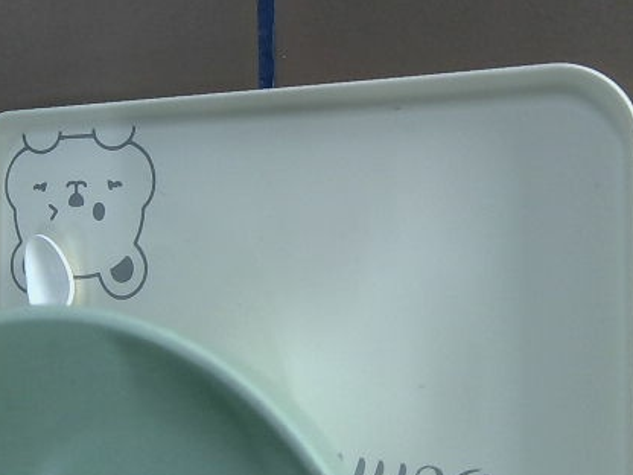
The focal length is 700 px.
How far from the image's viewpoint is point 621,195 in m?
0.302

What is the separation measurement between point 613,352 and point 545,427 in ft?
0.148

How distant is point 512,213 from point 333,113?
0.104 m

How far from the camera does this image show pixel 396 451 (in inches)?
13.49

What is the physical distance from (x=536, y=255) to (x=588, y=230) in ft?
0.080

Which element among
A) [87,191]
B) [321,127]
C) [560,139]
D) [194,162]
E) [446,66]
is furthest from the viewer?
[87,191]

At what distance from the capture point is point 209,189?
0.392 meters

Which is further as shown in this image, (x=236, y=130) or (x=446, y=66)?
(x=236, y=130)

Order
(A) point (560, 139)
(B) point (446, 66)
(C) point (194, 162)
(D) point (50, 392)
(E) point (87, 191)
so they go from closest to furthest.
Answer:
(D) point (50, 392) < (A) point (560, 139) < (B) point (446, 66) < (C) point (194, 162) < (E) point (87, 191)

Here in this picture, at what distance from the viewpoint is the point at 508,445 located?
12.60 inches

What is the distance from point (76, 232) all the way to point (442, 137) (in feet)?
0.764

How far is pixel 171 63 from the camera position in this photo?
0.405 metres

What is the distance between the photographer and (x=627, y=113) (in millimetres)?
300

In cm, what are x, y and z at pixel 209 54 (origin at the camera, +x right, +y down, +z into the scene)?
(-6.0, -10.3, 39.5)

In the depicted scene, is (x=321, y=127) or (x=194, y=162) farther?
(x=194, y=162)

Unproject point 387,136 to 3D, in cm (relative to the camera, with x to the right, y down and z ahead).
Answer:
(3.5, -5.0, 34.8)

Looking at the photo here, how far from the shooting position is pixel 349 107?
14.03 inches

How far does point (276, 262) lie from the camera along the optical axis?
373mm

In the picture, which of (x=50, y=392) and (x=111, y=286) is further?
(x=111, y=286)

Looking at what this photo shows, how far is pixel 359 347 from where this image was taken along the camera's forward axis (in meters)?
0.352

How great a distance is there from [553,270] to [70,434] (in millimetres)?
216

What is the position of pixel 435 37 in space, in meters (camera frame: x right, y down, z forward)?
(0.058, -0.097, 0.339)

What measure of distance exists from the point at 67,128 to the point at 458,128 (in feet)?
0.800
